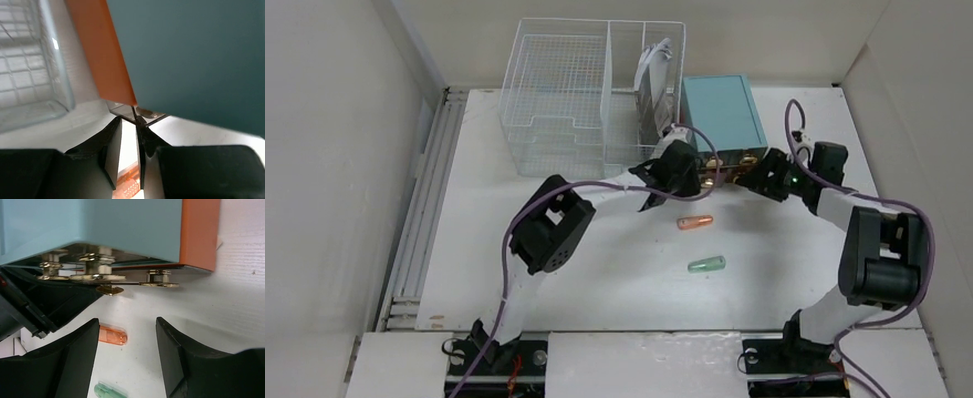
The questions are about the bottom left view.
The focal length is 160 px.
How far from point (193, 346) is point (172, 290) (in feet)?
0.40

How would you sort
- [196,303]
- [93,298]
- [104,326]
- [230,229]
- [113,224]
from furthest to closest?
[104,326], [93,298], [196,303], [230,229], [113,224]

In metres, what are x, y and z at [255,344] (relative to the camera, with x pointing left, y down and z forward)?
(-0.107, 0.039, 0.142)

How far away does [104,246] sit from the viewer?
0.208ft

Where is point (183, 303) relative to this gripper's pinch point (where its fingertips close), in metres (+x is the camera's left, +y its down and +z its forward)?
(-0.062, -0.014, 0.038)

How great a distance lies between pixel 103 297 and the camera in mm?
291

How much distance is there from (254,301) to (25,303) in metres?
0.24

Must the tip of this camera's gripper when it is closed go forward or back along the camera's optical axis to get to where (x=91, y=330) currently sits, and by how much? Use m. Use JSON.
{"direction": "back", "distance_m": 0.029}

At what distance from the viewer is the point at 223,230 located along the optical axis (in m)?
0.15

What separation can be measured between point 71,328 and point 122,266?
11.64 inches

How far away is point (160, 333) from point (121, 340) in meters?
0.14

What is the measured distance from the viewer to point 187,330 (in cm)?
18.5

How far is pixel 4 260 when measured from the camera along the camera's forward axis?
0.14 meters

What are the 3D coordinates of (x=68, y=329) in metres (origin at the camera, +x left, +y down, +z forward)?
(0.158, 0.072, 0.397)

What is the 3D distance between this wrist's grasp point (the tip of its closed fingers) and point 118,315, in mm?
119

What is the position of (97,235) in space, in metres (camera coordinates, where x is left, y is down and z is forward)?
(0.013, -0.023, 0.058)

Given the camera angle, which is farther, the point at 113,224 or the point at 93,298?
the point at 93,298

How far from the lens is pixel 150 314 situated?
221mm

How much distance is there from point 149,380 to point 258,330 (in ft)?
0.49

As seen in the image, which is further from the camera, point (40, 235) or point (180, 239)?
point (180, 239)

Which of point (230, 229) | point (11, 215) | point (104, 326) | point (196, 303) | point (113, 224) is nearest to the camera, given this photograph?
point (113, 224)

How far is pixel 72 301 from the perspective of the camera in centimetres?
22.1

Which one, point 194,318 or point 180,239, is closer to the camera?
point 180,239

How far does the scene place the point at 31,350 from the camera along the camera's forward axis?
25.30 inches

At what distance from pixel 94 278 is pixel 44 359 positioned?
49mm

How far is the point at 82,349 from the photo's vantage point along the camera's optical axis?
10.1 cm

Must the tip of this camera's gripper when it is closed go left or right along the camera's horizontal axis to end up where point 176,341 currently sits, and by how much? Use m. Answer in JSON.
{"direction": "right", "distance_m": 0.028}
